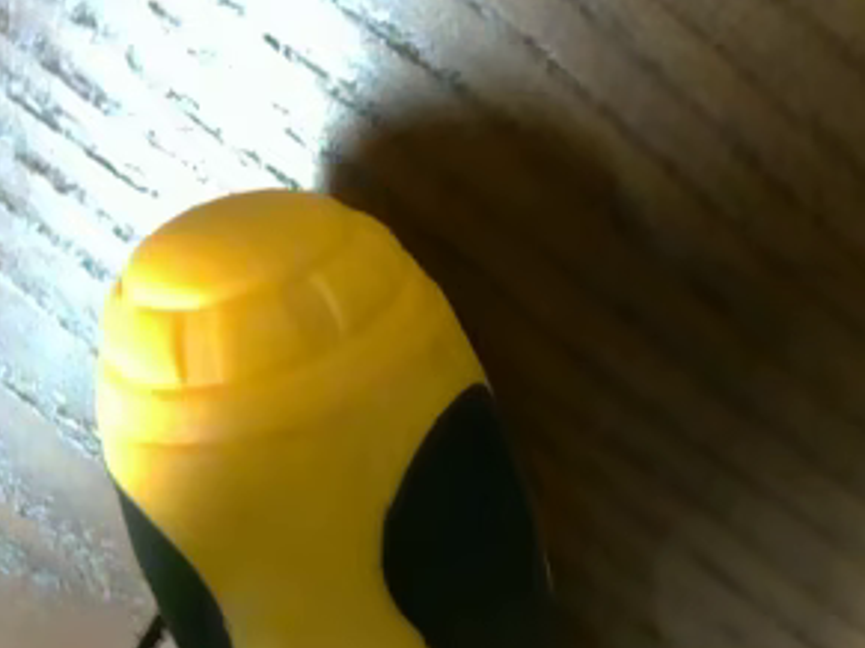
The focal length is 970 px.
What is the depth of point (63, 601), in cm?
11.6
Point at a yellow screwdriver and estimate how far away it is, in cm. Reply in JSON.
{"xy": [298, 539], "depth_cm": 6.3}
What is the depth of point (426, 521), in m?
0.07
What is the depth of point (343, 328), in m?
0.06
